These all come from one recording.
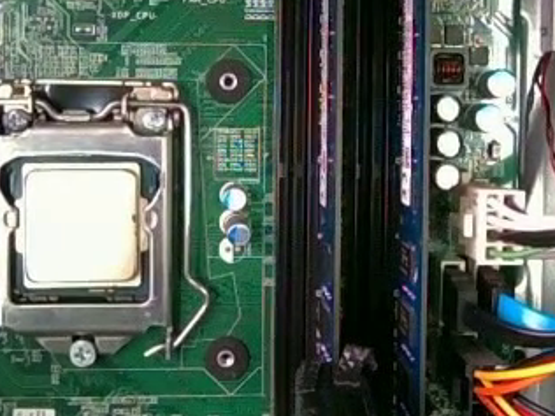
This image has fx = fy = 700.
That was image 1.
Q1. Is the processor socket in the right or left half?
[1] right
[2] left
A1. [2]

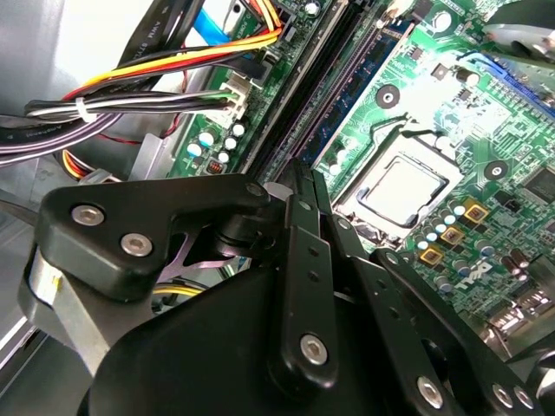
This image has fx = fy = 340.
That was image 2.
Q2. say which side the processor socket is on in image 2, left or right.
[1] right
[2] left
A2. [1]

